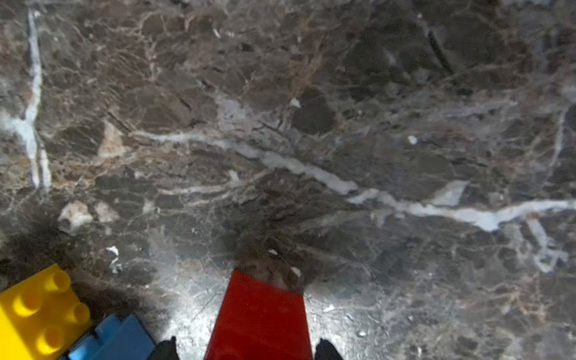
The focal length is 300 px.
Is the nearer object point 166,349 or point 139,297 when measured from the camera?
point 166,349

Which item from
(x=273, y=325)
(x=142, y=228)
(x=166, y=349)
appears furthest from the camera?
(x=142, y=228)

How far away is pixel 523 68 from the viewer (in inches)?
4.79

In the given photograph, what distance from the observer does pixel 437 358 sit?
0.13m

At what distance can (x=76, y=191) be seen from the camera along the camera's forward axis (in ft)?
0.39

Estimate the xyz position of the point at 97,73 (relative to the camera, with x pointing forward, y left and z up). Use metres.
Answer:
(0.114, 0.080, 0.042)

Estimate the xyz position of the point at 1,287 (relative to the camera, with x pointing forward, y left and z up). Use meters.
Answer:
(0.123, 0.137, -0.049)

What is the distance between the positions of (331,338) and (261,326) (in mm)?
45

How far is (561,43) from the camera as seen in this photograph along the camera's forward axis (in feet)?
0.40

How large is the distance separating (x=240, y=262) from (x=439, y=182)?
84 mm

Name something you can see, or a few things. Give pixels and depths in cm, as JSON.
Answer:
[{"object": "orange-red brick", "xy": [258, 344], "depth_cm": 9.2}]

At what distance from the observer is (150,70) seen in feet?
0.38

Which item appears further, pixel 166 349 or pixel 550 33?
pixel 550 33

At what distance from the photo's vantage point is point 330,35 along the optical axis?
0.12 metres

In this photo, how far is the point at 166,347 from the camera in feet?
0.26

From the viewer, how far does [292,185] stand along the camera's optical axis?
0.404 ft

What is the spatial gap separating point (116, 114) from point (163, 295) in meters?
0.08

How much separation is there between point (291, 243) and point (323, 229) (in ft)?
0.05
